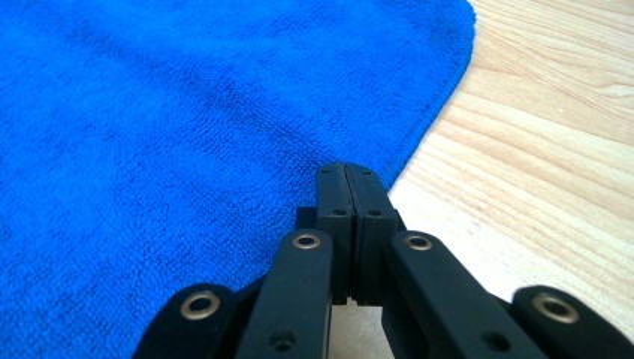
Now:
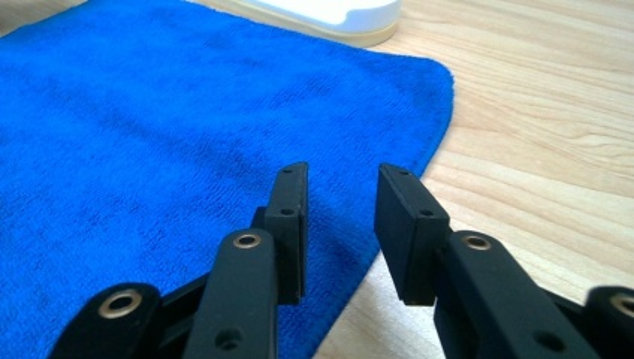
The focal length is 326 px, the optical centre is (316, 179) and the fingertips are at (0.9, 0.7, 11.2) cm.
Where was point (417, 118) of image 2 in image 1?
[432, 59]
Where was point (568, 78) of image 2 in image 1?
[598, 23]
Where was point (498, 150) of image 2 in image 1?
[519, 95]
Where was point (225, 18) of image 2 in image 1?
out of view
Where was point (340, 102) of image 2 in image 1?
[346, 35]
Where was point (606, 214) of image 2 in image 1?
[626, 167]
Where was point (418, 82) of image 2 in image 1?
[436, 18]
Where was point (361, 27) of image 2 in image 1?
out of view
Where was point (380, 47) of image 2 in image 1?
out of view
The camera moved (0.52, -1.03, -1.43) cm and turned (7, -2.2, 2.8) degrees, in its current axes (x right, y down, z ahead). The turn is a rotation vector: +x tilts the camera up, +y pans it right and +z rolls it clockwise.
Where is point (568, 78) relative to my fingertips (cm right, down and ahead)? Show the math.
In image 1: (598, 23)
Lens distortion: small
With the camera's turn undone = (598, 23) rotated by (-7, 2.2, -2.8) degrees = (598, 52)
Disparity in x = 598 - 568 = 30 px
Pixels from centre = 598 - 316 = 282 px
Depth = (focal length * move right - pixels from centre * move ahead) / disparity = (326 * 0.52 - 282 * (-1.43)) / 30 = (169.52 - (-403.26)) / 30 = 572.78 / 30 = 19.1 cm
Right of the camera: about 15.0 cm
Down from the camera: about -6.0 cm
Offset = (right, down, depth) - fingertips = (15.0, -6.0, 19.1) - (0.9, 0.7, 11.2) = (14.1, -6.7, 7.9) cm
Would closing now pinch that exact spot? no
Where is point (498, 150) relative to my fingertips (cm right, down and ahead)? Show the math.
In image 1: (519, 95)
Lens distortion: small
With the camera's turn undone = (519, 95) rotated by (-7, 2.2, -2.8) degrees = (528, 125)
Disparity in x = 528 - 498 = 30 px
Pixels from centre = 528 - 316 = 212 px
Depth = (focal length * move right - pixels from centre * move ahead) / disparity = (326 * 0.52 - 212 * (-1.43)) / 30 = (169.52 - (-303.16)) / 30 = 472.68 / 30 = 15.8 cm
Right of the camera = (x - centre x) * depth / focal length = (498 - 316) * 15.8 / 326 = 8.8 cm
Down from the camera = (y - centre y) * depth / focal length = (150 - 179) * 15.8 / 326 = -1.4 cm
Offset = (right, down, depth) - fingertips = (8.8, -1.4, 15.8) - (0.9, 0.7, 11.2) = (7.9, -2.1, 4.6) cm
Would closing now pinch that exact spot? no
